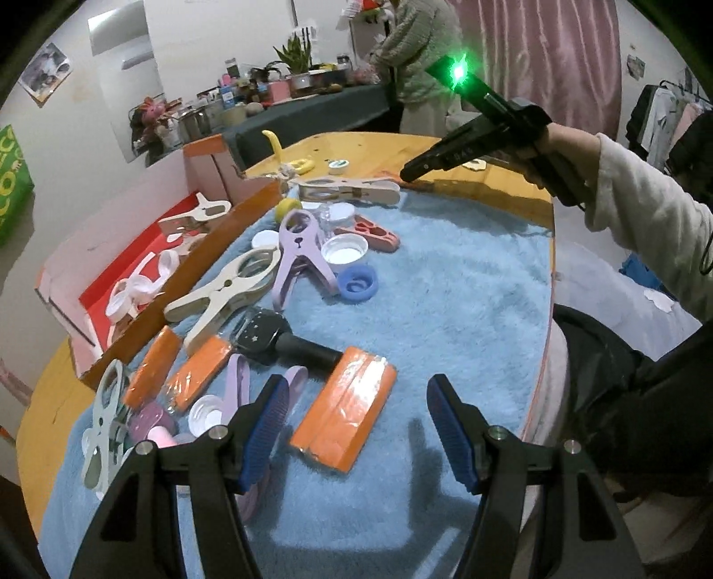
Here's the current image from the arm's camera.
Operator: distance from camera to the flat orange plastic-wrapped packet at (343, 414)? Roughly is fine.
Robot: approximately 13 cm
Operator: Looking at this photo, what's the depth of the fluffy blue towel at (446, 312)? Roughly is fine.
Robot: approximately 18 cm
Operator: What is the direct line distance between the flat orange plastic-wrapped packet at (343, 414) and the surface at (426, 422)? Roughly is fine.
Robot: approximately 5 cm
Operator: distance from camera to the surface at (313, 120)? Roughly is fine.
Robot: approximately 80 cm
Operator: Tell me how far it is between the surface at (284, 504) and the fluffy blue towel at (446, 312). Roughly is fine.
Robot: approximately 16 cm
